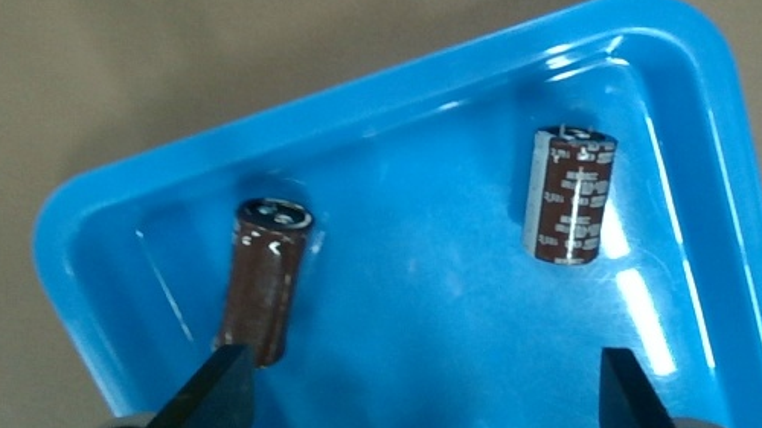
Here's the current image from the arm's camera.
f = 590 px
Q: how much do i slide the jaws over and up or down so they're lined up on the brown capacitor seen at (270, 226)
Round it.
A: left: 6 cm, up: 3 cm
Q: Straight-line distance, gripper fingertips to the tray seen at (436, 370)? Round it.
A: 10 cm
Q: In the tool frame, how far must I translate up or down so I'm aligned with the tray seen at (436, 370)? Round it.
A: down: 4 cm
